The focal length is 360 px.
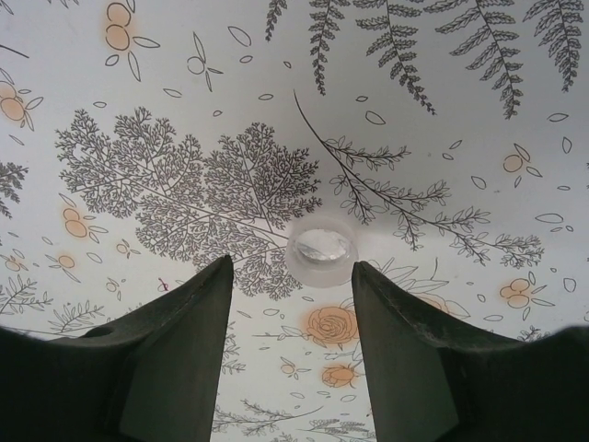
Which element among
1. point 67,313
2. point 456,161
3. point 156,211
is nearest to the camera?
point 456,161

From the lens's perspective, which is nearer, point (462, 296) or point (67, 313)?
point (462, 296)

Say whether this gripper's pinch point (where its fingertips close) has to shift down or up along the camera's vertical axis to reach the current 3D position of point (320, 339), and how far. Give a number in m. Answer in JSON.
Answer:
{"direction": "down", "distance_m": 0.047}

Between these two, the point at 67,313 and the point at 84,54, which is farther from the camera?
the point at 67,313

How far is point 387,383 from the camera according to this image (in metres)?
0.091

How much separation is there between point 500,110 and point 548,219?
0.180 ft

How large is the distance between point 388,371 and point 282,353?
0.128m

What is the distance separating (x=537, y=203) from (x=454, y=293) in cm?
5.5

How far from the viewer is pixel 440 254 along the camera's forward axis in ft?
0.548

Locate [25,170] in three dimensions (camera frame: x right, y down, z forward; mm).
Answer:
(-128, -23, 170)

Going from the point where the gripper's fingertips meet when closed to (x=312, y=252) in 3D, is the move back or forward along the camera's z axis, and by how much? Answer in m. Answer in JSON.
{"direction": "forward", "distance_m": 0.024}

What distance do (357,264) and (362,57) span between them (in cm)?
7.7

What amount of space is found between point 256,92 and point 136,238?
0.096 m

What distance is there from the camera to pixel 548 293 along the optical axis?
0.170 meters

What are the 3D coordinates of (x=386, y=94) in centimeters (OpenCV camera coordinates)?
(3.5, -4.8, 13.8)

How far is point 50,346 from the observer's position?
0.043 metres

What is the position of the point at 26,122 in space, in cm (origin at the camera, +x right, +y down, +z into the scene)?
(-11.9, -4.3, 15.8)

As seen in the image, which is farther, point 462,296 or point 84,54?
point 462,296

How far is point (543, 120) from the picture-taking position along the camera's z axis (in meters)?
0.136

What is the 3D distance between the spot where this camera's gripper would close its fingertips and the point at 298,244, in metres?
0.025

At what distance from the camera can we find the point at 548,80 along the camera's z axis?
130 millimetres

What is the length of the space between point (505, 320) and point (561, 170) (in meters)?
0.079

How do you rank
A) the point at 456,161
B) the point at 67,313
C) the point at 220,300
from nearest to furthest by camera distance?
the point at 220,300
the point at 456,161
the point at 67,313

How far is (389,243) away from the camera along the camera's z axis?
0.548 feet

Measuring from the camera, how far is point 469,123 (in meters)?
0.139

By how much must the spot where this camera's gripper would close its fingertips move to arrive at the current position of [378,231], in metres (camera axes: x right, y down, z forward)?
(0.039, -0.014, 0.016)

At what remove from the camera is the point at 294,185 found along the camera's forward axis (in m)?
0.159
